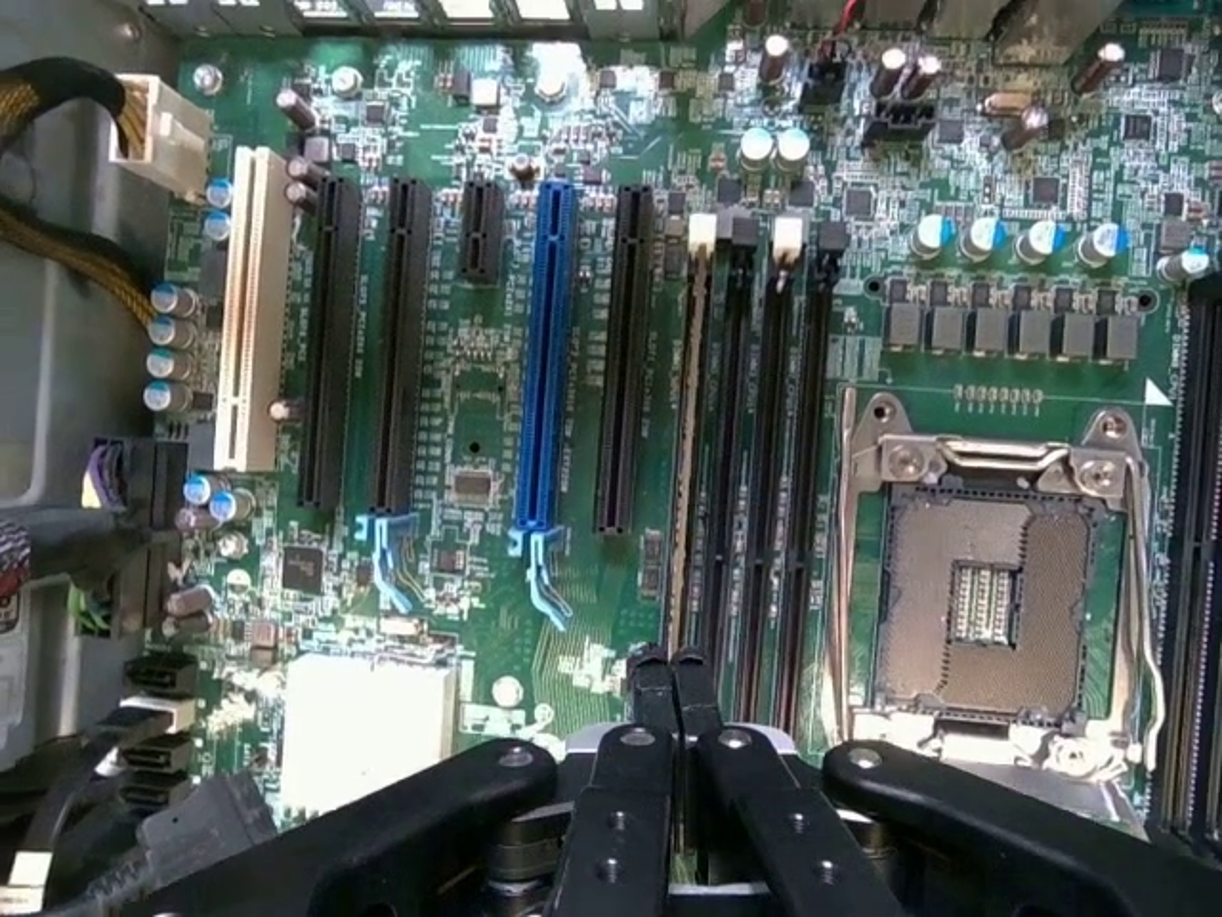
the ram @ 686,440 distance from lens: 7.8 inches.
the empty CPU socket @ 993,604 grip opening: 1.9 inches.
